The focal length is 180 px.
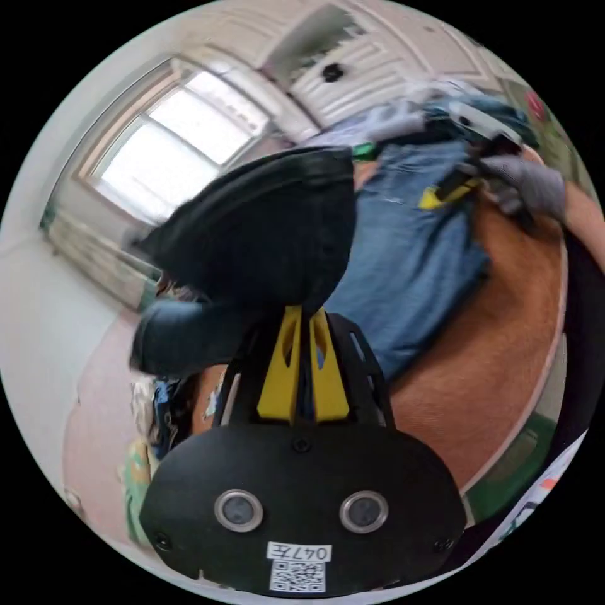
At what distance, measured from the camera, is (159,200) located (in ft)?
6.408

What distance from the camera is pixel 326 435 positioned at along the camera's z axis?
4.9 centimetres

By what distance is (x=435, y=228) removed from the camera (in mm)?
276

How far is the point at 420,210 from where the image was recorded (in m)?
0.307

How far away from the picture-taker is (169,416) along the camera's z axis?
1.879 ft

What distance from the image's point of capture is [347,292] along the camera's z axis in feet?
1.149

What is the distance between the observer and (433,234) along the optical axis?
276mm
